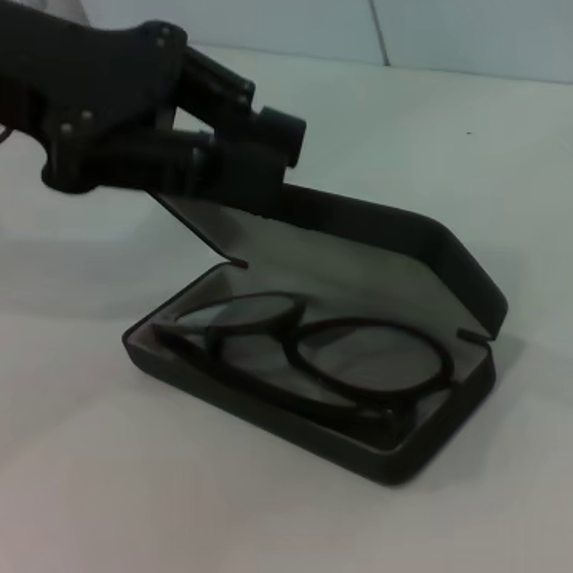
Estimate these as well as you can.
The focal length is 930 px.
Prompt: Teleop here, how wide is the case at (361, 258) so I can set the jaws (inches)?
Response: 3.9 inches.

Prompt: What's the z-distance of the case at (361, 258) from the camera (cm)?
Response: 35.3 centimetres.

